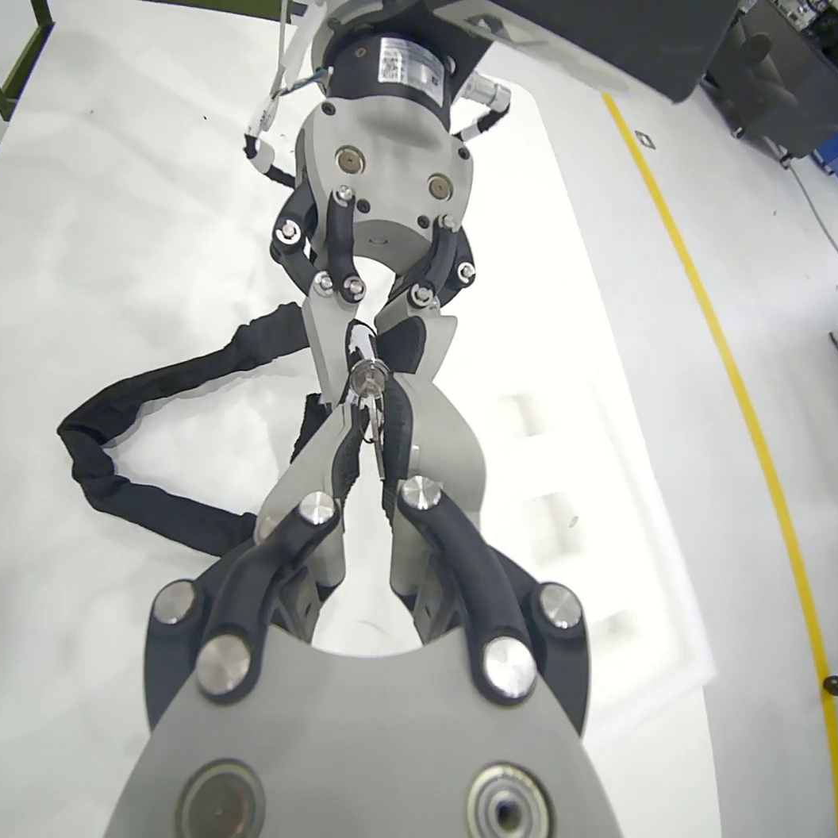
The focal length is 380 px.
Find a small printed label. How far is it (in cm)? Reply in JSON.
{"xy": [405, 62], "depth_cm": 15.2}
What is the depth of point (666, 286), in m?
1.568
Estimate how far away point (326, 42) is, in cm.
16.2
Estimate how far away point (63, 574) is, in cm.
22.6
